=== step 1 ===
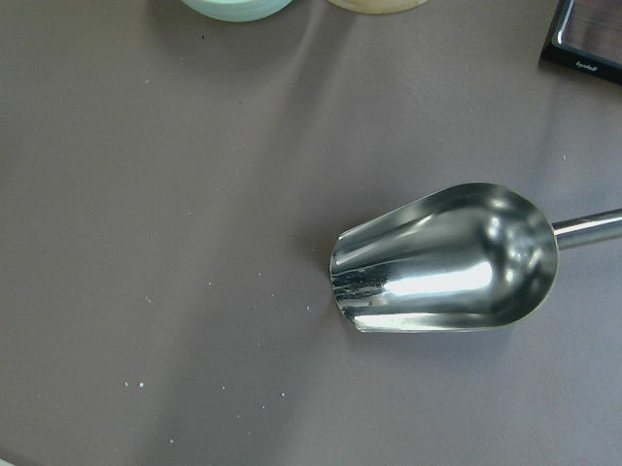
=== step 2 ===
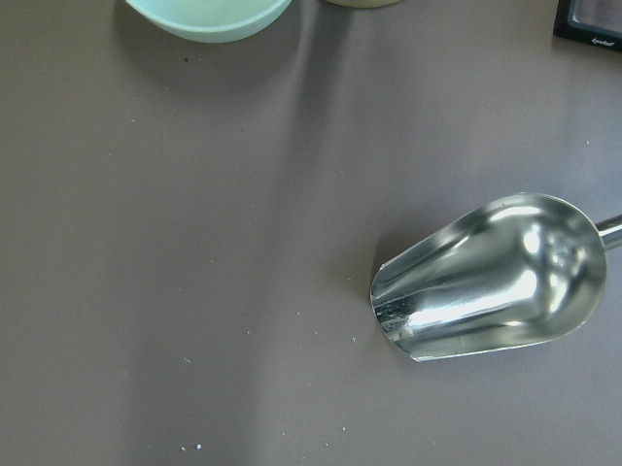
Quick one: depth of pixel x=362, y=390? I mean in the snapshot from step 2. around 32.1 cm
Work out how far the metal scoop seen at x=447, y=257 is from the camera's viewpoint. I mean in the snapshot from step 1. around 31.0 cm
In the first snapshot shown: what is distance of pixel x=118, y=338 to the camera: around 33.0 cm
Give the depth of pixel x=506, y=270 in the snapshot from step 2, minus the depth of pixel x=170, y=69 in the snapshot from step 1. -6.3 cm
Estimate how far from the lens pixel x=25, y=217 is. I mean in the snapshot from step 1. around 34.8 cm
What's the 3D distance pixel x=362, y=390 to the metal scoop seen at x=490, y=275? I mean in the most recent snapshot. around 12.0 cm
